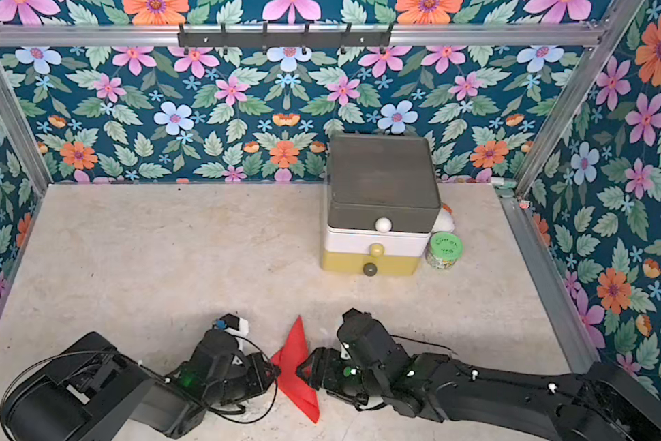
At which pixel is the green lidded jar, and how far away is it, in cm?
(444, 249), 104.5 cm
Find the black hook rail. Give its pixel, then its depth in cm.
(223, 38), 94.6 cm
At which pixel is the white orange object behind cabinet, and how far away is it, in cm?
(446, 221), 109.5 cm
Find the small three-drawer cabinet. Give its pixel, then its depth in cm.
(382, 200), 91.8 cm
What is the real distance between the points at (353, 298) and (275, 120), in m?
0.432
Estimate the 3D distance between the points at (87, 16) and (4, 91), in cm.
25.6
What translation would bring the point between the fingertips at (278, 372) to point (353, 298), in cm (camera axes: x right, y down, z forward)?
15.9, -12.3, 10.5
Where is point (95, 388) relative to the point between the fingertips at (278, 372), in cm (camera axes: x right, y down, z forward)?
-21.4, -9.0, -38.0
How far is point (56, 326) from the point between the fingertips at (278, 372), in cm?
44.8
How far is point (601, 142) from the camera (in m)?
0.992
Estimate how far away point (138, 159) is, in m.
1.208
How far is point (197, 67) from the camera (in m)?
1.024
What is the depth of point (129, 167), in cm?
123.1
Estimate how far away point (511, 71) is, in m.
1.032
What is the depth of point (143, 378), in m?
0.516
